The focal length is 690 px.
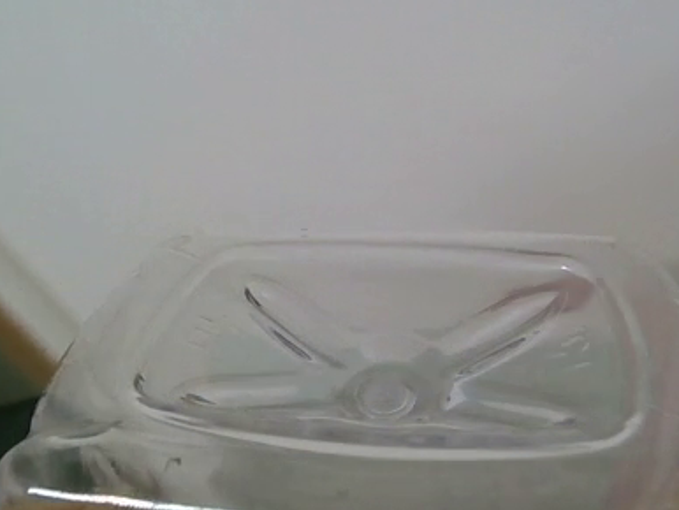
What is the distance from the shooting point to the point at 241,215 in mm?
578

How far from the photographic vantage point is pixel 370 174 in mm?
524

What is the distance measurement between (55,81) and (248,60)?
161 millimetres

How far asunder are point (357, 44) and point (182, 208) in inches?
8.44

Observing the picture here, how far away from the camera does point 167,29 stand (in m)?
0.493

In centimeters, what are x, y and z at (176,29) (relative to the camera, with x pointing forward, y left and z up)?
(49.1, 11.2, 15.6)

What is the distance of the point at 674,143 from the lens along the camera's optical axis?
45.0 centimetres

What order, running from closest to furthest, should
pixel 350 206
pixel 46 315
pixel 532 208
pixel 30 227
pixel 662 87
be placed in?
pixel 662 87
pixel 532 208
pixel 350 206
pixel 30 227
pixel 46 315

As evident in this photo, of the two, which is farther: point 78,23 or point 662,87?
point 78,23

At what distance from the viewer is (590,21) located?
419 mm

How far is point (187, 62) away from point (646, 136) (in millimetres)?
323

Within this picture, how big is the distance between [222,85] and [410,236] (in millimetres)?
181

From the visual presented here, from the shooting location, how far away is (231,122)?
0.526 metres

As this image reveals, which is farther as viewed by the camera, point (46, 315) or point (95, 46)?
point (46, 315)

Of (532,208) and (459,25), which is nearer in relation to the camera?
(459,25)

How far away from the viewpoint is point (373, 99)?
0.486 meters

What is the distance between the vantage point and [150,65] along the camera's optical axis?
514 millimetres

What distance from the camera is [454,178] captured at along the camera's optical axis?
508 millimetres

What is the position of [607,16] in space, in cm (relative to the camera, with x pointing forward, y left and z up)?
(41.4, -16.4, 14.5)

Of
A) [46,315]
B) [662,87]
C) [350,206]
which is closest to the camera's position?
[662,87]

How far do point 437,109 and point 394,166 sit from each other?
0.056 m

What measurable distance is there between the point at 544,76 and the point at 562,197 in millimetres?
94

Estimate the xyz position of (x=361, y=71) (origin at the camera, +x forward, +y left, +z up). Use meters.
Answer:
(0.475, -0.016, 0.125)
